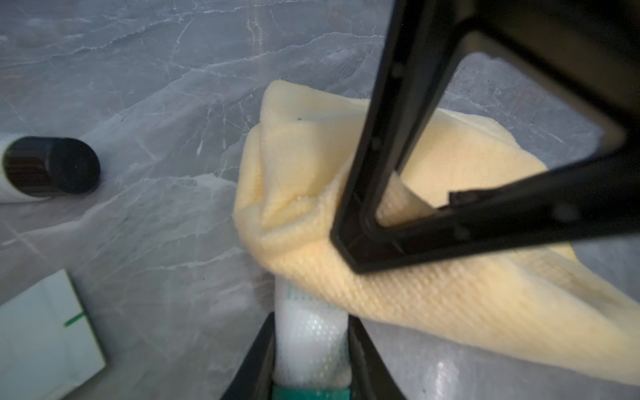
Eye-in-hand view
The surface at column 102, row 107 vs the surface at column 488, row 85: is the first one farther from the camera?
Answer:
no
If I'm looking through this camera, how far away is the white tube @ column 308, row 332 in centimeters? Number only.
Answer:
8.0
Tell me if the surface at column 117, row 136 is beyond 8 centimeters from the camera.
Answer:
yes
